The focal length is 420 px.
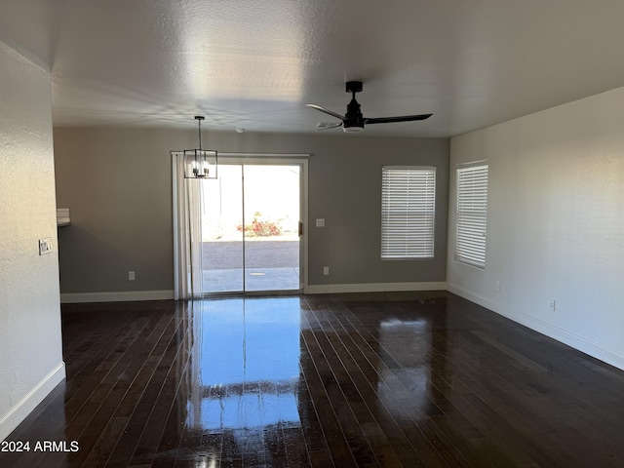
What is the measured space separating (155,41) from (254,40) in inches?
23.9

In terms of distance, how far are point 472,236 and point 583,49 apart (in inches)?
144

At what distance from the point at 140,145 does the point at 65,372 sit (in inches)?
134

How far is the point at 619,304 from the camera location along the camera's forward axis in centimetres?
369

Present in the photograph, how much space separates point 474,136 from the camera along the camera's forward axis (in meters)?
5.93

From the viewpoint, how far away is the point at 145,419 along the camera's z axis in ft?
9.18

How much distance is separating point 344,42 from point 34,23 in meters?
1.74

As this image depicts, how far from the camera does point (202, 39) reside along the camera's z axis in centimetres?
253

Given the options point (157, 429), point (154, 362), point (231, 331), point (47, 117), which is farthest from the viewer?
point (231, 331)

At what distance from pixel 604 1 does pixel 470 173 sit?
4.18 meters

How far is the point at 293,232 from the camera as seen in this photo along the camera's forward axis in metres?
6.59

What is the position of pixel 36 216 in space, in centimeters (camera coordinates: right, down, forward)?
(-195, -12, 301)

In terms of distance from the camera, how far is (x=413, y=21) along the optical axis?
2301mm

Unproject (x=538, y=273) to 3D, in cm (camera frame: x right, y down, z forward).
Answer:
(250, 44, 468)

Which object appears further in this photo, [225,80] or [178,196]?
[178,196]

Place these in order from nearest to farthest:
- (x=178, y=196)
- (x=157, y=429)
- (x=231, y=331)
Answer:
(x=157, y=429)
(x=231, y=331)
(x=178, y=196)

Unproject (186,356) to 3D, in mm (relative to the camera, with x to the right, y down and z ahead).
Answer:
(-1162, 1134, 3928)

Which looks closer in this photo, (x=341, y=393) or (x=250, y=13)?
(x=250, y=13)

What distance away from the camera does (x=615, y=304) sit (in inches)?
147

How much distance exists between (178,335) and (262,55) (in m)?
3.04

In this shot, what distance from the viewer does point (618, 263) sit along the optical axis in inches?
145

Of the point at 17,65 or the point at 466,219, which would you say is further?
the point at 466,219

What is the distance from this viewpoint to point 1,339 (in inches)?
101
